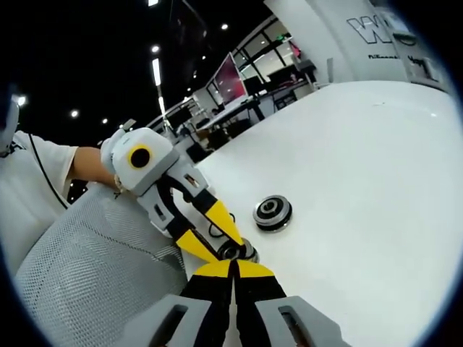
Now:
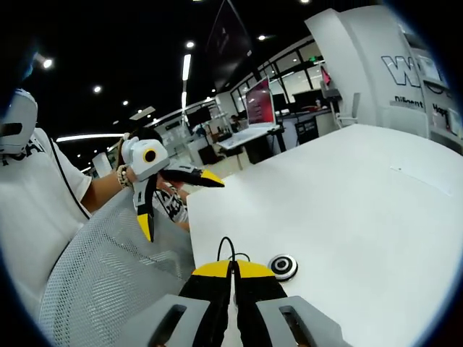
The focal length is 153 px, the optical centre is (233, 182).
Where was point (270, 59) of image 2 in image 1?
[237, 46]
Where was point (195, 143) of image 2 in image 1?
[182, 144]
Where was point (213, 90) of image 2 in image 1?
[188, 89]
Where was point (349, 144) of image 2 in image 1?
[328, 98]
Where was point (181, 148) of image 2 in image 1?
hidden
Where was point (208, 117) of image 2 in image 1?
[189, 115]
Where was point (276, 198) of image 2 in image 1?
[259, 156]
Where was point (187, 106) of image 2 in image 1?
[167, 111]
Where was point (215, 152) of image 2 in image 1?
[204, 148]
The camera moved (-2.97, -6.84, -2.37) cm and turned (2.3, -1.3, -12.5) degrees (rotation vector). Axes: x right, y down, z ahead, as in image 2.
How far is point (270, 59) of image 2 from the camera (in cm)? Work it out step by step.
Match in image 1: (237, 46)
Lens distortion: too large to triangulate
Depth by eye ≈ 266.3 cm
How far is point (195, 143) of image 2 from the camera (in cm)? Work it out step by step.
Match in image 1: (182, 144)
Lens distortion: small
With the camera's turn undone = (182, 144) rotated by (-2.3, 1.3, 12.5) degrees = (195, 141)
Parallax in y = 141 - 143 = -2 px, too small to triangulate
Depth by eye ≈ 313.6 cm
